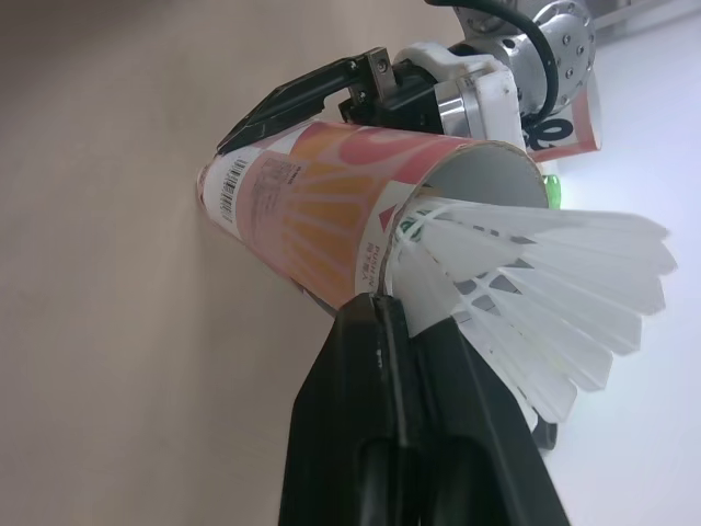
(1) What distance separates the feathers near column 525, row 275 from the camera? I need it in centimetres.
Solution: 10.8 centimetres
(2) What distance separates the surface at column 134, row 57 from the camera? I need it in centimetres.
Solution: 18.7 centimetres
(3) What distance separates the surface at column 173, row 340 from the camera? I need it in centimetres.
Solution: 20.2 centimetres
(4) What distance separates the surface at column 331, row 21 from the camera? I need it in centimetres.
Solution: 30.6 centimetres
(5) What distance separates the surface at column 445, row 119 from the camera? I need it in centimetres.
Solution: 16.6 centimetres
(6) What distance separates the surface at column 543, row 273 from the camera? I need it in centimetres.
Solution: 10.5 centimetres
